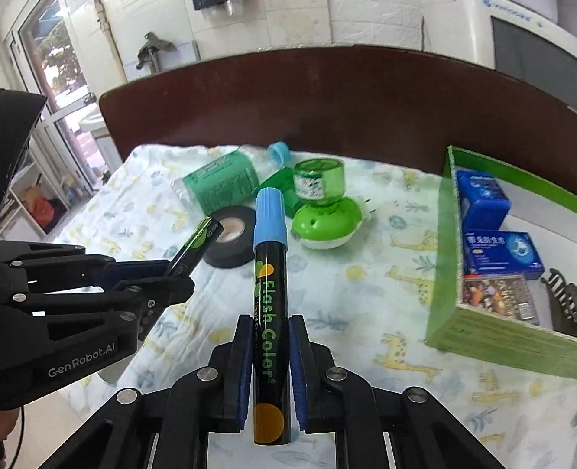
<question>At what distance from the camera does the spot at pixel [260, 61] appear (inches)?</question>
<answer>10.8 inches, roughly.</answer>
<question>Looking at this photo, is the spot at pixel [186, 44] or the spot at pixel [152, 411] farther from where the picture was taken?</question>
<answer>The spot at pixel [186, 44], it's more distant.</answer>
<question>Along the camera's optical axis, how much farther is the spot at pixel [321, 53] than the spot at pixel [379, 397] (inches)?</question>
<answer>Roughly 6.9 inches.</answer>
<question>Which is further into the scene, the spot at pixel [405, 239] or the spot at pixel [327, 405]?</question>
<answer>The spot at pixel [405, 239], I'd say.</answer>
